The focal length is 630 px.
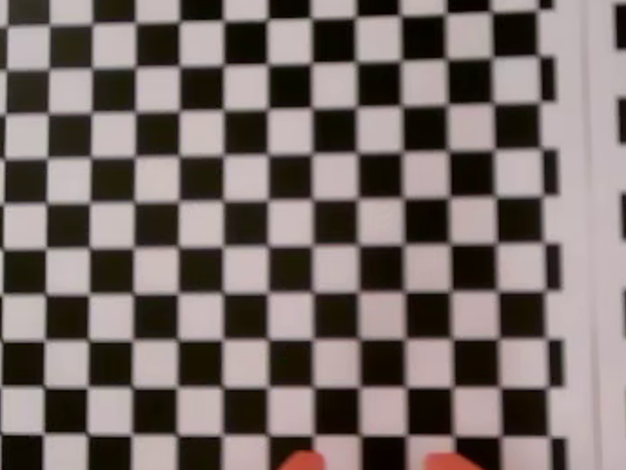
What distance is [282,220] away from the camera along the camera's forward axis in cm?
9.2

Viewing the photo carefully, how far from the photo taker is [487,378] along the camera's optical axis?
88 mm

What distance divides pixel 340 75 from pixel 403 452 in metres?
0.054

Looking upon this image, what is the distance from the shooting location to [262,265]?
93 mm

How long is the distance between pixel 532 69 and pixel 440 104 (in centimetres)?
1.4

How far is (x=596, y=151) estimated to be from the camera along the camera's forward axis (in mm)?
84

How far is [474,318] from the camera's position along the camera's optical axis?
8.8cm

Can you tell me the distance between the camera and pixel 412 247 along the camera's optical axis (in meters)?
0.089

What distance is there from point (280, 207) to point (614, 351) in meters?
0.051

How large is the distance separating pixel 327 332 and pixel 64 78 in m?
0.054

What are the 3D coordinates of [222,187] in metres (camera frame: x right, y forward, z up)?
(-0.013, 0.094, 0.007)

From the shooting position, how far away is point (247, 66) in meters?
0.092

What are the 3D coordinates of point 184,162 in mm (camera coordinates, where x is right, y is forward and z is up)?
(-19, 94, 11)

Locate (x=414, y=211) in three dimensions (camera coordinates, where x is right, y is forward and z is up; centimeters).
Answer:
(1.4, 8.9, 0.3)

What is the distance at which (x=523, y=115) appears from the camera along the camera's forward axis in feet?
0.279

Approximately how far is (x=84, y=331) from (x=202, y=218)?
23 millimetres

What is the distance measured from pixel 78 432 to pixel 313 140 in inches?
2.10

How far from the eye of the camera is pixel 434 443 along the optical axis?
0.090 metres
